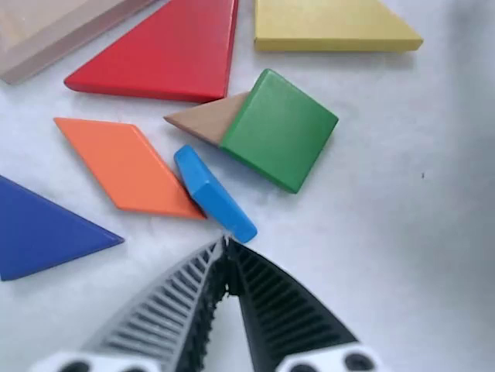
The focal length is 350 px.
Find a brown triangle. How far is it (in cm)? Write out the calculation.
Pixel: (207, 119)
Endpoints: (206, 103), (218, 145)
Span in pixels = sqrt((218 - 206)^2 + (145 - 103)^2) = 44 px
Real span: about 1.8 cm
Depth = focal length * real span / span in pixels = 350 * 1.8 / 44 = 14.3 cm
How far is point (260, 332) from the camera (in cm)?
8.8
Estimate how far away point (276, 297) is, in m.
0.098
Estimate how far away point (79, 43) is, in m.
0.156
